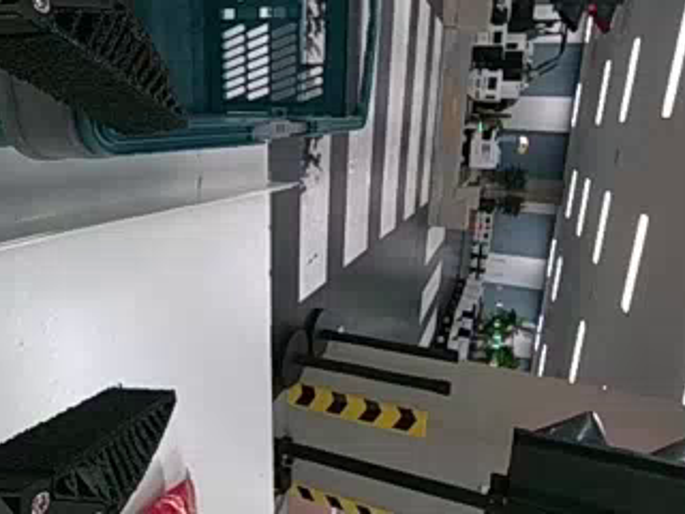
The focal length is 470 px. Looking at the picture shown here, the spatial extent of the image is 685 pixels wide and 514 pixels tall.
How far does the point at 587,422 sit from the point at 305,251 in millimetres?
1528

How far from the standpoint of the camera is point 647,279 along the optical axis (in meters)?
5.552

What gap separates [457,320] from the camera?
32.169 ft

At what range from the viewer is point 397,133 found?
3925mm

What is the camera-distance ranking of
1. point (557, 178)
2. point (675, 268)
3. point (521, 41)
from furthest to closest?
point (557, 178) > point (521, 41) > point (675, 268)

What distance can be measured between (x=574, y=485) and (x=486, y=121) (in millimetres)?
8269

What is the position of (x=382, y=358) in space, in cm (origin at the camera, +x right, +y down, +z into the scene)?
(26.7, 68.7, 313.7)

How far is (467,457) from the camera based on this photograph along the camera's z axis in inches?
93.03

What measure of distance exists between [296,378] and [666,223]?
4821 millimetres

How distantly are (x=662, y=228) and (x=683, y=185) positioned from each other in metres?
0.655

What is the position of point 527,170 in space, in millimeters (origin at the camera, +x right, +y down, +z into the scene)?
(4762, -2237, 11843)

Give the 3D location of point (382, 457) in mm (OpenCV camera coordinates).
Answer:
(217, 1101, 2545)

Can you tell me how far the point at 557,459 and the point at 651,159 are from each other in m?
6.016

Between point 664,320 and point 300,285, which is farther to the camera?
point 664,320

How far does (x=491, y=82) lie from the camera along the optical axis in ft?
27.350

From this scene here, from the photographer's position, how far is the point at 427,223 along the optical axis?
582.0 centimetres

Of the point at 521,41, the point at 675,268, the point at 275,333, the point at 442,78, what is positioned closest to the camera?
the point at 275,333

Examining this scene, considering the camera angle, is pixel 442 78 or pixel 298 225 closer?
pixel 298 225

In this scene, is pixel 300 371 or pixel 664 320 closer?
pixel 300 371

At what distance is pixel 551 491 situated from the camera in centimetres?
150.5

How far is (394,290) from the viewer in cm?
464.9

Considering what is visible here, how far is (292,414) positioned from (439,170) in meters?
4.385

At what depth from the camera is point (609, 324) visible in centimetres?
696.7
